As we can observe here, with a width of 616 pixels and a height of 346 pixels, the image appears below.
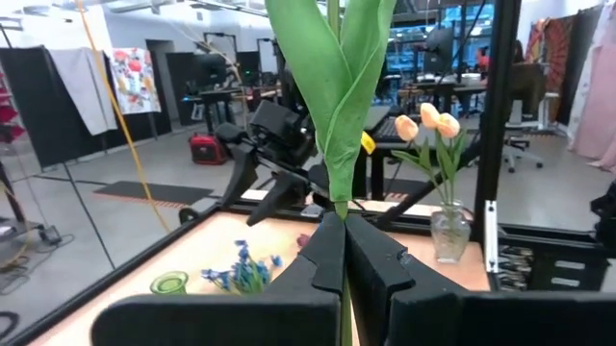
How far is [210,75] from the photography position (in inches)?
172.22

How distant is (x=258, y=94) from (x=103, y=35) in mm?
3218

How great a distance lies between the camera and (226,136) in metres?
0.411

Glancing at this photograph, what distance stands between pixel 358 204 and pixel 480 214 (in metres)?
0.300

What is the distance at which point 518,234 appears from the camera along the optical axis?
702 mm

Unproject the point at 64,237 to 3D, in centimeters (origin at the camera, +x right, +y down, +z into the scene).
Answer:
(-215.3, 54.1, 269.1)

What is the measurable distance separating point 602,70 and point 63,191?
630.5cm

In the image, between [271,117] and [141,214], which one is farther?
[141,214]

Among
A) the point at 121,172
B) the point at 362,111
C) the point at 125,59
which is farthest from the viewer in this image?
the point at 125,59

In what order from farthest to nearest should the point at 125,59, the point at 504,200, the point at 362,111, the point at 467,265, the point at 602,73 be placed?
the point at 125,59, the point at 602,73, the point at 504,200, the point at 467,265, the point at 362,111

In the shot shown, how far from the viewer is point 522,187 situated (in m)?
2.965

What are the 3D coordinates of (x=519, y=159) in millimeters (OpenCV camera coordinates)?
(2499, -203, 3702)

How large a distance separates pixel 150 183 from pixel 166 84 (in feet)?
9.508

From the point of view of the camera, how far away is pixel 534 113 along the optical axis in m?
3.209

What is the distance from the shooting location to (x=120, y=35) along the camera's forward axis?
5351 millimetres

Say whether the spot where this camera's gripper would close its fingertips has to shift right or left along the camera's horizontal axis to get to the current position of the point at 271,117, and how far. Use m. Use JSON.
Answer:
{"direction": "left", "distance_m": 0.055}

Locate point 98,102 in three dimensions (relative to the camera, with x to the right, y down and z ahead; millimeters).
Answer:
(-3439, -1196, 5007)

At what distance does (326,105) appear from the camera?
10.6cm

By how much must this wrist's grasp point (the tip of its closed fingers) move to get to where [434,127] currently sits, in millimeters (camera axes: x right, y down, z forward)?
(197, -100, 409)

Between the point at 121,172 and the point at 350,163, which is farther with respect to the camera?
the point at 121,172

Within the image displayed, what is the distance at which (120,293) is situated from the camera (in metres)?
0.622

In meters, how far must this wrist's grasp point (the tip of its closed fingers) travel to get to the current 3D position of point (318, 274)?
0.047

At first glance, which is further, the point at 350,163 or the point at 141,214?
the point at 141,214

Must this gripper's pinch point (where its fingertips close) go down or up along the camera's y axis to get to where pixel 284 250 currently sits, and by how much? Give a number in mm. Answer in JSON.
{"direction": "down", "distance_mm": 157}

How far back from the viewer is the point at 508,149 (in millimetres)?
3678

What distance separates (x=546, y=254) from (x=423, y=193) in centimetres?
28.6

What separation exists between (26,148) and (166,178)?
7.275 ft
